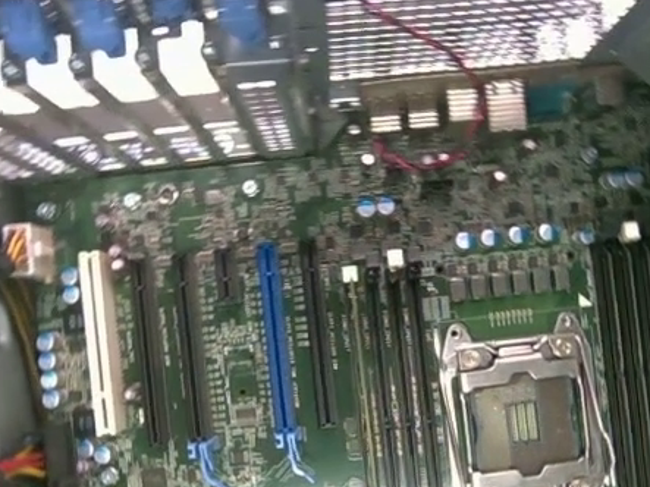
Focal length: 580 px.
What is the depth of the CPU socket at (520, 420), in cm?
29.6
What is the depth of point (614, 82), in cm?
27.5
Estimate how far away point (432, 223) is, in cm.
29.5
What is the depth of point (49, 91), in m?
0.189
